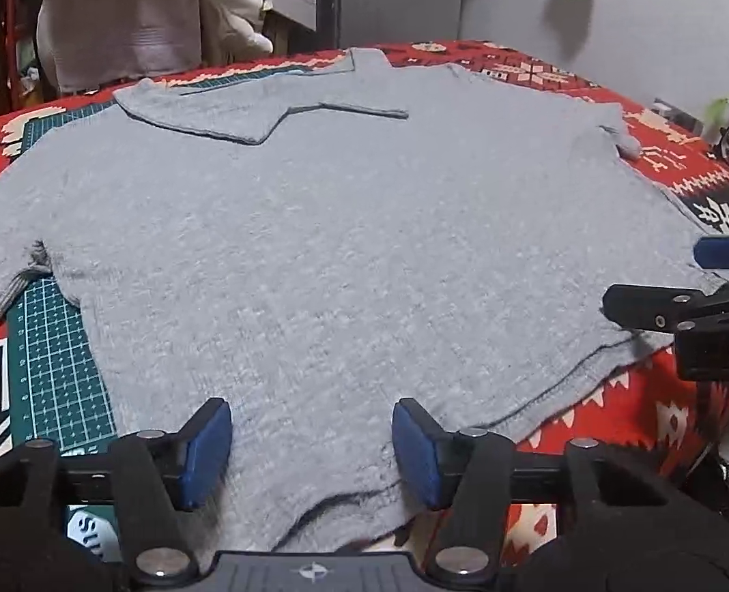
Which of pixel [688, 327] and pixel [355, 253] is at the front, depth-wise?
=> Pixel [688, 327]
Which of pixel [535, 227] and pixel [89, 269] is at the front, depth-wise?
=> Pixel [89, 269]
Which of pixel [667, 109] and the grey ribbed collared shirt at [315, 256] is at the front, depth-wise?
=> The grey ribbed collared shirt at [315, 256]
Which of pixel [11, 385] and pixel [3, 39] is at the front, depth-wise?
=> Pixel [11, 385]
